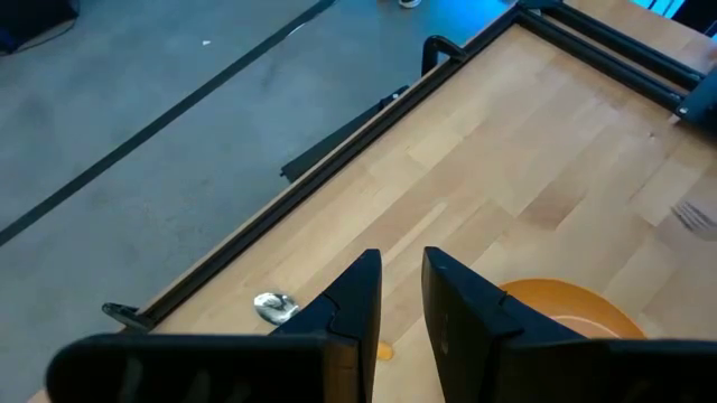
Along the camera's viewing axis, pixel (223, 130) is 1714 mm out.
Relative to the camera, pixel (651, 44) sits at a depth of 640 mm.
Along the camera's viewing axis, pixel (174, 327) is 500 mm out.
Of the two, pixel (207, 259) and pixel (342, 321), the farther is pixel (207, 259).
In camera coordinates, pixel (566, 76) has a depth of 627 mm.
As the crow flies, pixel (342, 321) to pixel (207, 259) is 514 mm.
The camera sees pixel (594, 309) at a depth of 440 mm.
